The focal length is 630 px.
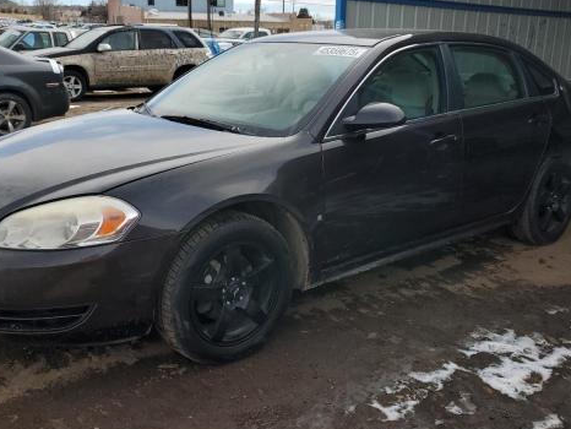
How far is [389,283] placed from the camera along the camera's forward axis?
162 inches

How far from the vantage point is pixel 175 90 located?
4099mm

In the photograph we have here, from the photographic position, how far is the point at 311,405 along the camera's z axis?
277 centimetres

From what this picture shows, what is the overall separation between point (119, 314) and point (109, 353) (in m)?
0.54

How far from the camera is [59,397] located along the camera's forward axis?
2.72 metres

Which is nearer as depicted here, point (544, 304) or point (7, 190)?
point (7, 190)

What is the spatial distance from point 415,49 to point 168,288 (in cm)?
215

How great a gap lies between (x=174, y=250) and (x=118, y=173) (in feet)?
1.39

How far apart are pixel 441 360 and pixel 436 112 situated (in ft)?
4.93

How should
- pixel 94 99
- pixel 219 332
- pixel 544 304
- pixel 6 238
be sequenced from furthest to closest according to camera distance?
pixel 94 99, pixel 544 304, pixel 219 332, pixel 6 238

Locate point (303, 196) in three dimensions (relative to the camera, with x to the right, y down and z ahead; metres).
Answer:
(0.09, -0.09, 3.14)

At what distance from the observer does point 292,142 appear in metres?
3.15

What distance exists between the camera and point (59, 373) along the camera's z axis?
2.91 metres

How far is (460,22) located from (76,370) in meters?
9.67

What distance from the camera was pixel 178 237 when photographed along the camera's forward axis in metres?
2.70

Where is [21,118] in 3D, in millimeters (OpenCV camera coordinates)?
(-3554, -1294, 8355)

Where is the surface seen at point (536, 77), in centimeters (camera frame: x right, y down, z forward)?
(183, -100, 469)

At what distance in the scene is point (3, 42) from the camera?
1426cm

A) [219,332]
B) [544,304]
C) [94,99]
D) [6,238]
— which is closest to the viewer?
[6,238]

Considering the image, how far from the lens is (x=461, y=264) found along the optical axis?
178 inches

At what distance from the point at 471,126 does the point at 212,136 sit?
5.67 feet

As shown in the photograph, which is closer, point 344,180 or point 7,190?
point 7,190

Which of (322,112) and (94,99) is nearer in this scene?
(322,112)
